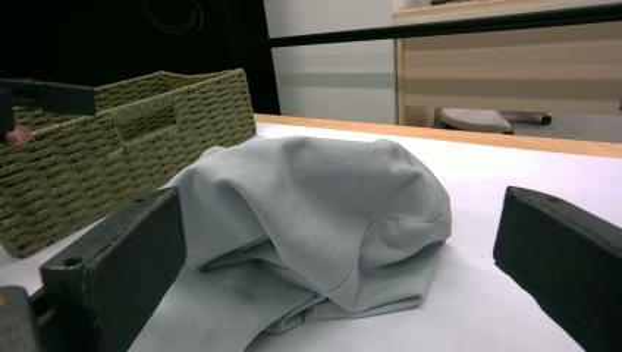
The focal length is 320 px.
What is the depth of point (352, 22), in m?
1.517
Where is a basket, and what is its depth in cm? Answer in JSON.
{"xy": [110, 154], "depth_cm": 39.3}
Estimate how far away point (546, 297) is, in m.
0.077
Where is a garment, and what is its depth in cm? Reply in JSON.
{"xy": [316, 213], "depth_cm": 22.2}
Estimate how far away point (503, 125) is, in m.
1.680
